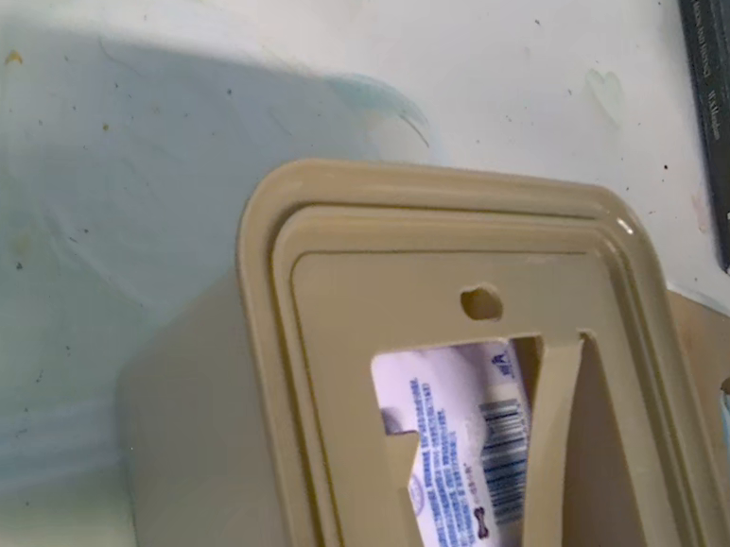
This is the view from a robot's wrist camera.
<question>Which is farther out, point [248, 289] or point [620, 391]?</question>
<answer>Point [620, 391].</answer>
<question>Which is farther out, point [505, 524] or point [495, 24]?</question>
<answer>Point [495, 24].</answer>
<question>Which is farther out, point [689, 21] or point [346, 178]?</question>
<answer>Point [689, 21].</answer>
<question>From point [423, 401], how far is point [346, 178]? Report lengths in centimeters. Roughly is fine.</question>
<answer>5 centimetres.</answer>
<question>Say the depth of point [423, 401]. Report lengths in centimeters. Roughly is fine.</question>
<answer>15 centimetres.</answer>
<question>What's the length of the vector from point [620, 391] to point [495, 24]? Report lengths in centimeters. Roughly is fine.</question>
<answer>24 centimetres.</answer>
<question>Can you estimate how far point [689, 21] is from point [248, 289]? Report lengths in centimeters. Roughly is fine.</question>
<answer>48 centimetres.</answer>
